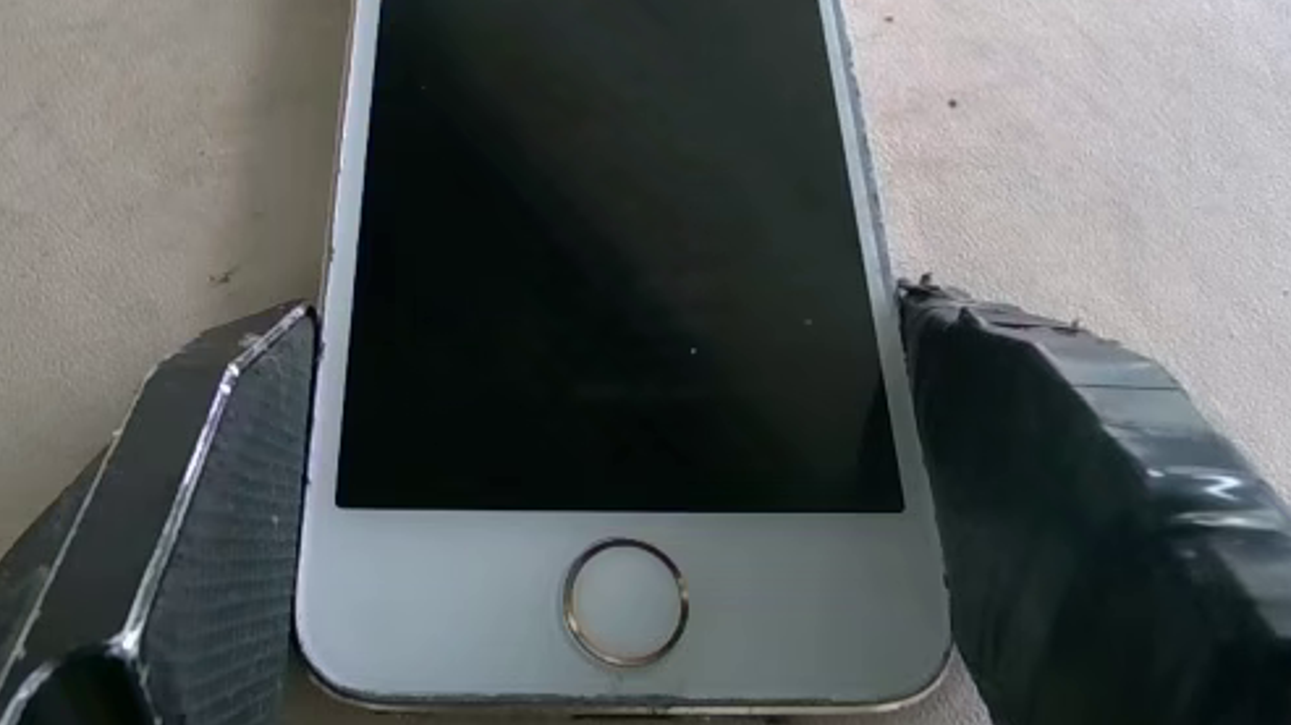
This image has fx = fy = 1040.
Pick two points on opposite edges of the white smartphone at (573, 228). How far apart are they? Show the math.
Actual size ≈ 5.5 cm
Endpoints: (335, 225), (879, 234)
Apparent size = sqrt((879 - 335)^2 + (234 - 225)^2) = 544 px
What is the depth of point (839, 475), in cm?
9.2
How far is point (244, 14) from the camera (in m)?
0.130
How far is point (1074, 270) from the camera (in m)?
0.114
